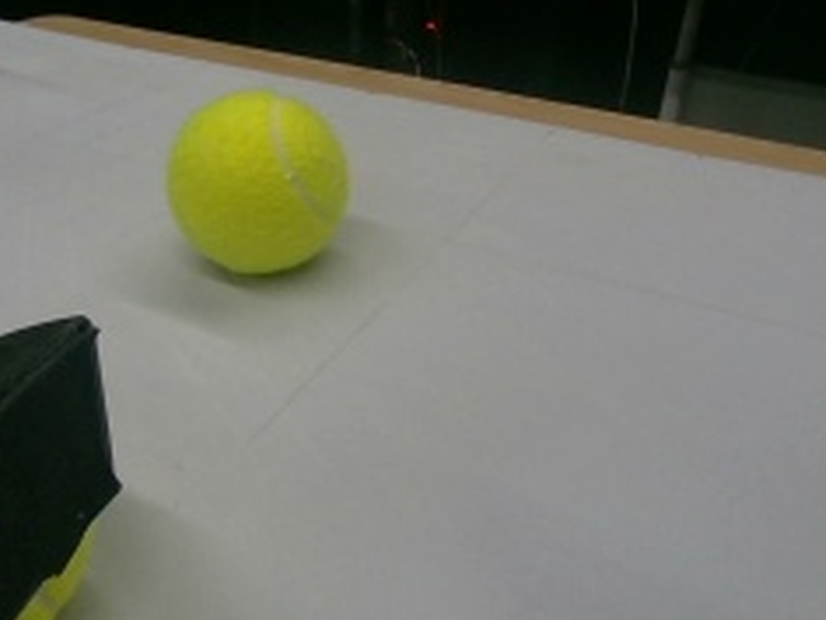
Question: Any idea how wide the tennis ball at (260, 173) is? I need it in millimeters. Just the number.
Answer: 62

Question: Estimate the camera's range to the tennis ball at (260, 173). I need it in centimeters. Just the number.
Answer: 24.8

